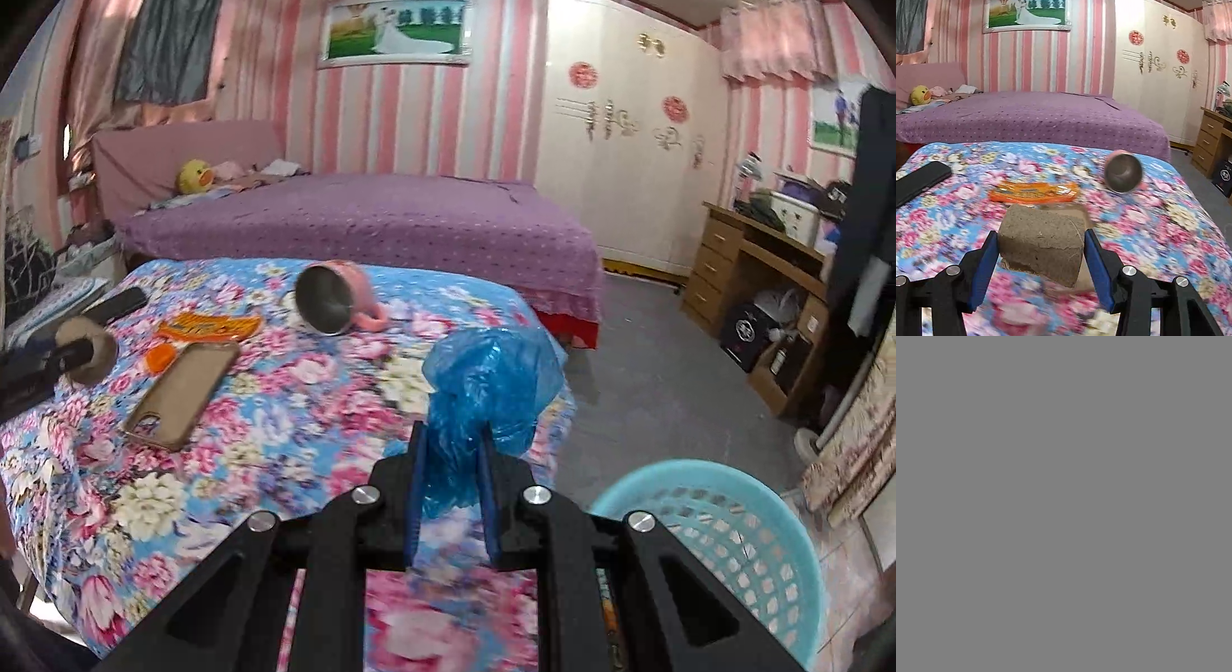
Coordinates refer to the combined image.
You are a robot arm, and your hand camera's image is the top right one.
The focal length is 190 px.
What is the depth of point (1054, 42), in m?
2.190
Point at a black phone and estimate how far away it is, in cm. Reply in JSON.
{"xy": [918, 183], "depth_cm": 32.0}
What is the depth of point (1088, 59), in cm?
229.0
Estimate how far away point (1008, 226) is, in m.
0.117
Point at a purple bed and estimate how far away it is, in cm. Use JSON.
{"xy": [1025, 118], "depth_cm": 97.9}
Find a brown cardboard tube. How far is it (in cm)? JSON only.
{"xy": [1044, 240], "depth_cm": 11.3}
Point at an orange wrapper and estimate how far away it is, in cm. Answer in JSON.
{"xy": [1036, 192], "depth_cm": 33.2}
